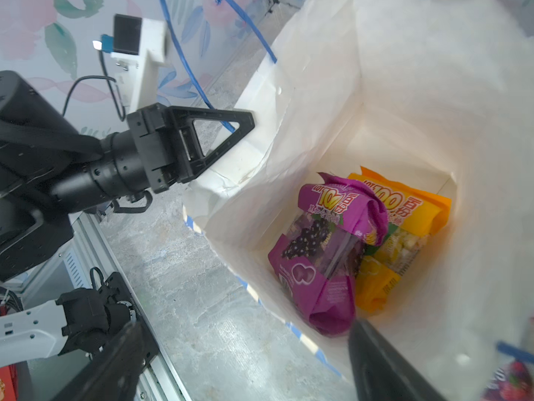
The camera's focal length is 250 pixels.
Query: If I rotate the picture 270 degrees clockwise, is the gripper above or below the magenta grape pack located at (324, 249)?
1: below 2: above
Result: 1
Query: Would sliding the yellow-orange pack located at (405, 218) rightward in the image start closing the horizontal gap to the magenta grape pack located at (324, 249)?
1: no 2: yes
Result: 1
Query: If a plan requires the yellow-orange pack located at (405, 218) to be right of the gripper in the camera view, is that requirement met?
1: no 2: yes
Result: 2
